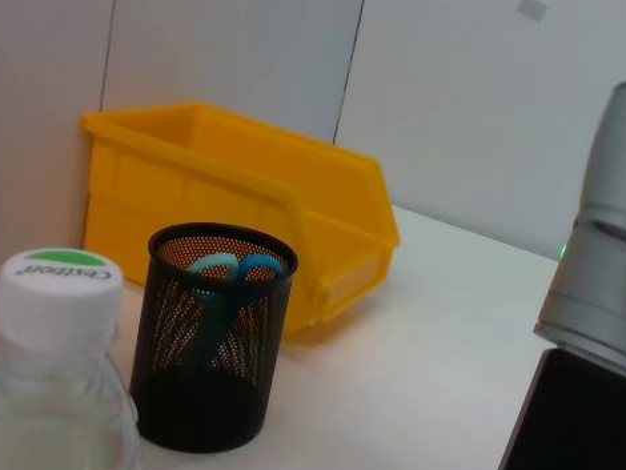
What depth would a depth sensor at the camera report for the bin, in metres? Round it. I'd say 0.56 m.
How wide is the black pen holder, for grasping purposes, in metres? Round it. Something like 0.08 m.
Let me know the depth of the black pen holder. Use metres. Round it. That's 0.44 m.
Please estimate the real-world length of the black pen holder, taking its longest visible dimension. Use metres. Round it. 0.13 m, roughly.
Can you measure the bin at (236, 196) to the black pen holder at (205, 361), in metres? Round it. About 0.15 m, straight-line.
